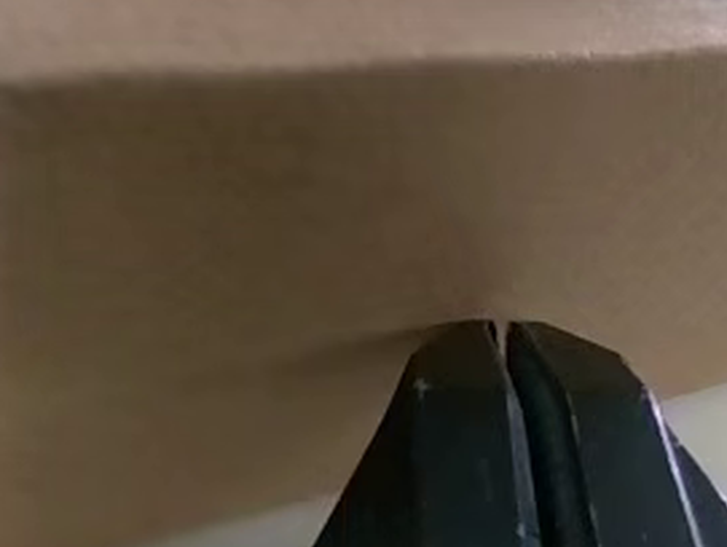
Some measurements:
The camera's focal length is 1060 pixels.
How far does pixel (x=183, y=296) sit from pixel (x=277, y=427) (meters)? 0.022 meters
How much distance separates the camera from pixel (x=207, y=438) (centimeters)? 9.2 centimeters
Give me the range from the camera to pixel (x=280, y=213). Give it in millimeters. 76 millimeters
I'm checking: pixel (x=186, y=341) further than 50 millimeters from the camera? yep
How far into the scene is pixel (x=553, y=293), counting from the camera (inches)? 3.9 inches
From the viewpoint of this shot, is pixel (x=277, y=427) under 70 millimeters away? nope
